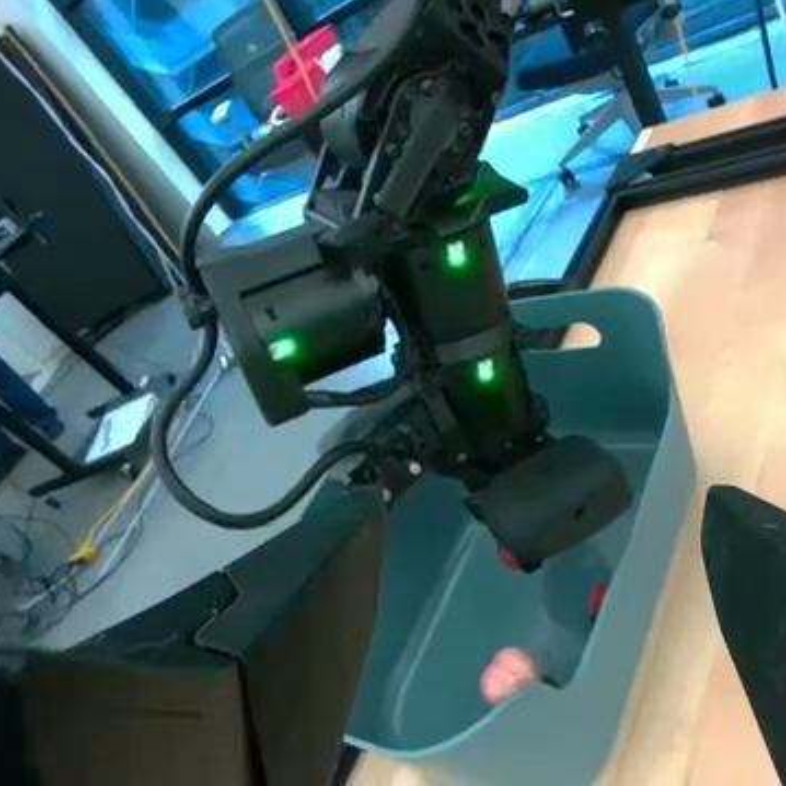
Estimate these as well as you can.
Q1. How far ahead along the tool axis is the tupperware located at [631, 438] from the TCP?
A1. 13.9in

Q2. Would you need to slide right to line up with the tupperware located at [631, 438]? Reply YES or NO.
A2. YES

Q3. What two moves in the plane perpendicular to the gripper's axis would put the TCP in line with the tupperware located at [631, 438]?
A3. right by 3.6in and down by 5.4in

